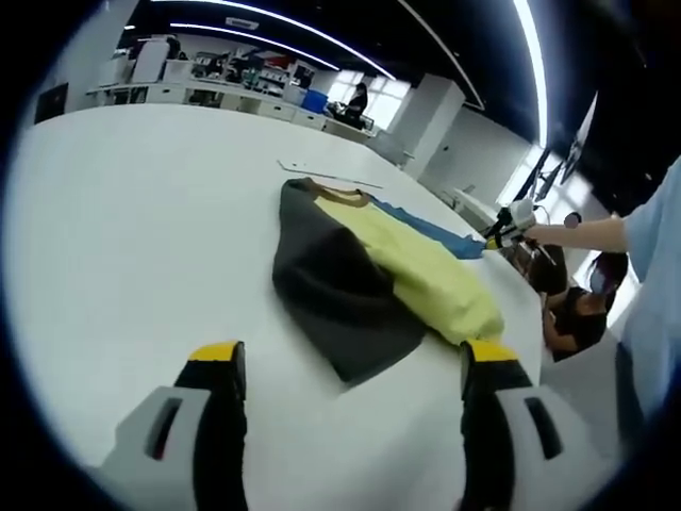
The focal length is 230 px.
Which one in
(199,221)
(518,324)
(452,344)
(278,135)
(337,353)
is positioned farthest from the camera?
(278,135)

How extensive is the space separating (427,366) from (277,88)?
7.079 metres

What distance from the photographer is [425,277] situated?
0.698 feet

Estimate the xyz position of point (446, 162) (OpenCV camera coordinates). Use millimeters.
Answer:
(2228, -2062, 4643)

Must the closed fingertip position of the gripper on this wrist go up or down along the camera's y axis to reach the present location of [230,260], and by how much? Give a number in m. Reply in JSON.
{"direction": "up", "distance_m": 0.042}

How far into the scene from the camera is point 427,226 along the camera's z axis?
48.1 centimetres

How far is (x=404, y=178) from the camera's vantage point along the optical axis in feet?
2.974

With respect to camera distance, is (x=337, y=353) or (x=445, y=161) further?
(x=445, y=161)

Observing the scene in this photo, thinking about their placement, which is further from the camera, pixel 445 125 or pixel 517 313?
pixel 445 125

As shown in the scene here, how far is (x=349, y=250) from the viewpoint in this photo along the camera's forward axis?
0.647 feet

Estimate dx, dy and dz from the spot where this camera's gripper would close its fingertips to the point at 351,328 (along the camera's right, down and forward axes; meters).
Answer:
(0.003, 0.011, 0.044)

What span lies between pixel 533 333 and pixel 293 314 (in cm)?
49.4

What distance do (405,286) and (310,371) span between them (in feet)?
0.389

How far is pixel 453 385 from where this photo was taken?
16.9cm

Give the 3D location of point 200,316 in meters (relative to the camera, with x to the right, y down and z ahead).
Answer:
(-0.103, 0.045, 0.124)

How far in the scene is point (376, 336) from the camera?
0.569 ft

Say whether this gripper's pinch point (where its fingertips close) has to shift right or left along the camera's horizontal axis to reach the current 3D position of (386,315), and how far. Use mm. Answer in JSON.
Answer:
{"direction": "right", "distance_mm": 34}

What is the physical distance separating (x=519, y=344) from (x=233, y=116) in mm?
1005

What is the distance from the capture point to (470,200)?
205.2 cm

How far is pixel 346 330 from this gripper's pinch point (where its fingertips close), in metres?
0.042

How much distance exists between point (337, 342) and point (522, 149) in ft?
17.892

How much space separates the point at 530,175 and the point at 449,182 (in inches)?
169.23

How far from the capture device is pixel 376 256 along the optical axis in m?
0.219

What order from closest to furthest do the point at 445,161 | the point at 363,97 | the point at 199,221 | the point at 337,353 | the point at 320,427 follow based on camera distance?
the point at 320,427, the point at 337,353, the point at 199,221, the point at 363,97, the point at 445,161

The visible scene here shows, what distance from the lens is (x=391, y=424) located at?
12.2 cm

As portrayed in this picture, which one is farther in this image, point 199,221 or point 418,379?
point 199,221

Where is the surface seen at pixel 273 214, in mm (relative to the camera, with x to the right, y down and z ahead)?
(-95, -44, 261)
